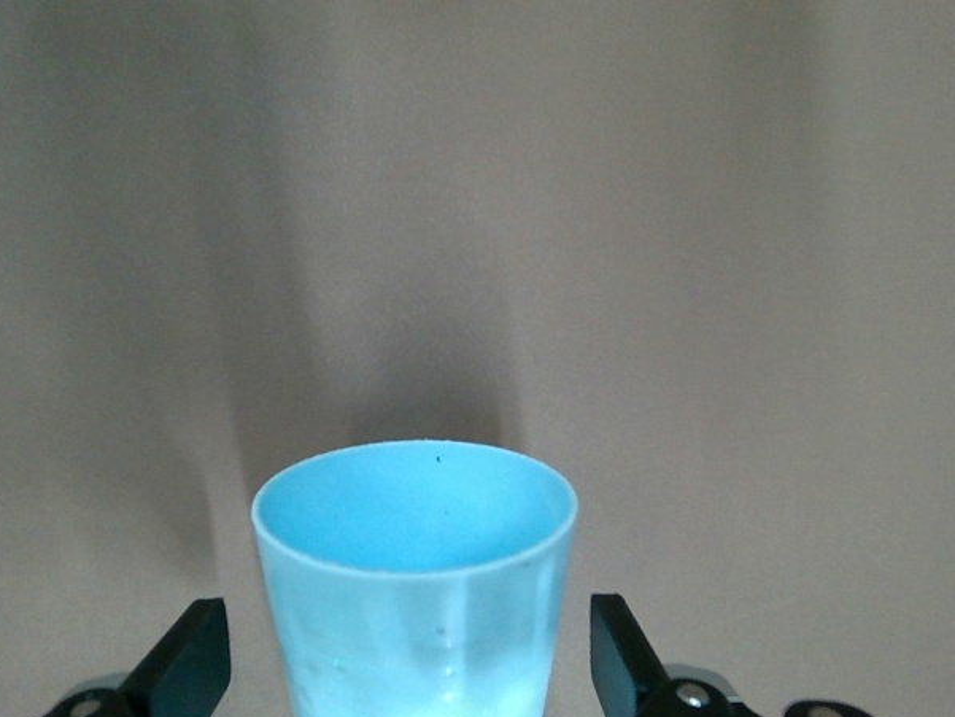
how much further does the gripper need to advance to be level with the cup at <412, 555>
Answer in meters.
0.010 m
